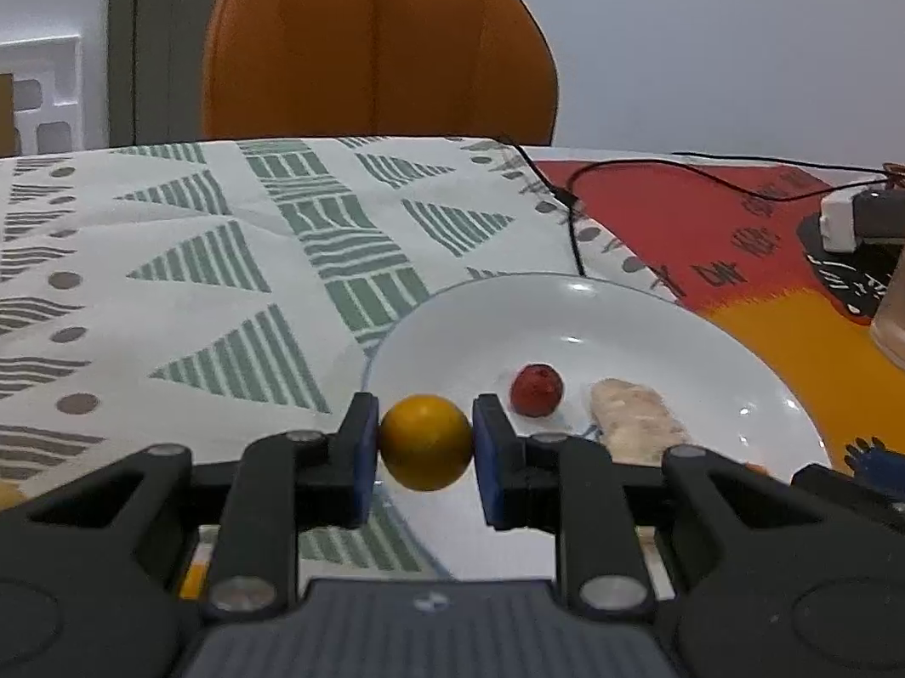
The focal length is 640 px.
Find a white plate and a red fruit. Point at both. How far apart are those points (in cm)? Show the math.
White plate: pixel (466, 341), depth ≈ 28.5 cm
Red fruit: pixel (537, 391), depth ≈ 27.2 cm
Offset across the image ≈ 3.7 cm
Depth offset = 28.5 - 27.2 = 1.3 cm
Total distance = √(offset across the image² + depth offset²) = √(3.7² + 1.3²) = 3.9 cm
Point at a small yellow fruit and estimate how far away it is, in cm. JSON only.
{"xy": [424, 433], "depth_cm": 12.8}
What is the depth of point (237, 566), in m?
0.064
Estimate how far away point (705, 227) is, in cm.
51.8
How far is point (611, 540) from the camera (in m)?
0.070
